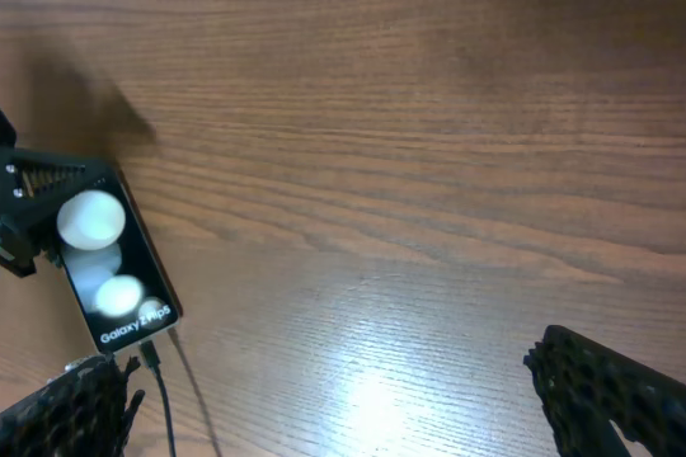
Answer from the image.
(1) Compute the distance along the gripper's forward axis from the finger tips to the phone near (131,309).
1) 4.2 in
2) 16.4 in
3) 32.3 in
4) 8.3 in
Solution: 4
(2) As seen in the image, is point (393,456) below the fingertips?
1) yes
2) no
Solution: 1
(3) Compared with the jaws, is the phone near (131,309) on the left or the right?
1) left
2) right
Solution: 1
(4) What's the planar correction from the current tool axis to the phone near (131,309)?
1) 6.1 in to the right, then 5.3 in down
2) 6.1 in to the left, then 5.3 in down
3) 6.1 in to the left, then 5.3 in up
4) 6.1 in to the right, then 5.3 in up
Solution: 2
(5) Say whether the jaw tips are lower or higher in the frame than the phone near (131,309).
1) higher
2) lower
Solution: 2
